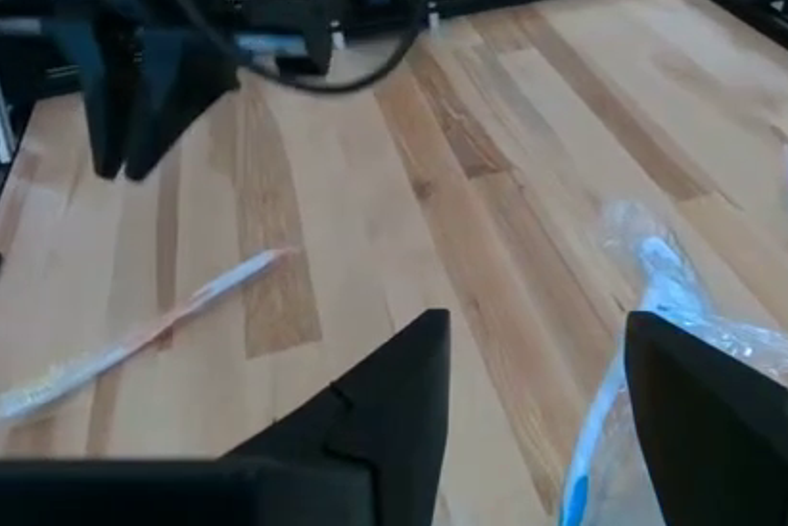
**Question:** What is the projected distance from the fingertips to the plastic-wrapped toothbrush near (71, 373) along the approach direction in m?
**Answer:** roughly 0.220 metres

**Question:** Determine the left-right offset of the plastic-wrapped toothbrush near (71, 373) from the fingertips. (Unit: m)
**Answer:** 0.255 metres to the left

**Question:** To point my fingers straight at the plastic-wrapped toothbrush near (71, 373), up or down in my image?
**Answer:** down

